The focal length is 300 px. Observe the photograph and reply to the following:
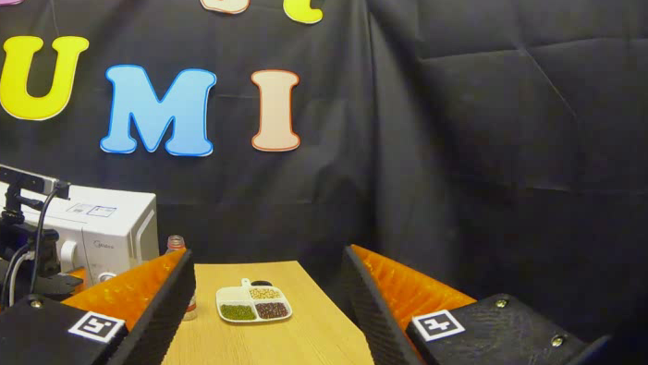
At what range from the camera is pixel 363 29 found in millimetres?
924

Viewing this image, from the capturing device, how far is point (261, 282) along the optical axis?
0.743 m

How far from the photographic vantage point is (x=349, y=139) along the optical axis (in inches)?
38.51

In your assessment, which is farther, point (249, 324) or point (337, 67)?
point (337, 67)

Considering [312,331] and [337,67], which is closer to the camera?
[312,331]

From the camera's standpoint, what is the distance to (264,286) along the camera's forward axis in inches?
27.86

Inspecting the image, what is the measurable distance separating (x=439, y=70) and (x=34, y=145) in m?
1.247

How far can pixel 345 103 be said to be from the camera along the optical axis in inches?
37.96

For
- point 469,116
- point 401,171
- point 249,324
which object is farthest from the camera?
point 401,171

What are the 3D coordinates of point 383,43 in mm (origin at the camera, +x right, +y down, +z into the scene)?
(218, -509, 881)

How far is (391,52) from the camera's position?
2.832 ft

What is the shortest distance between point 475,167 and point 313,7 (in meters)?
0.819

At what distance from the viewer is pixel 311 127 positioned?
3.157 ft

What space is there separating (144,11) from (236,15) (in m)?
0.320

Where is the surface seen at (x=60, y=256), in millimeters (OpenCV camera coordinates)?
(-400, 164, 323)

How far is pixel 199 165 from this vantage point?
2.767 feet

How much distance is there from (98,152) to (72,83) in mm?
270

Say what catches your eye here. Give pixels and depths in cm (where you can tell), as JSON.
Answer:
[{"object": "microwave", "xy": [91, 225], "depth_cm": 36.4}, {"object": "bottle", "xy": [176, 243]}]
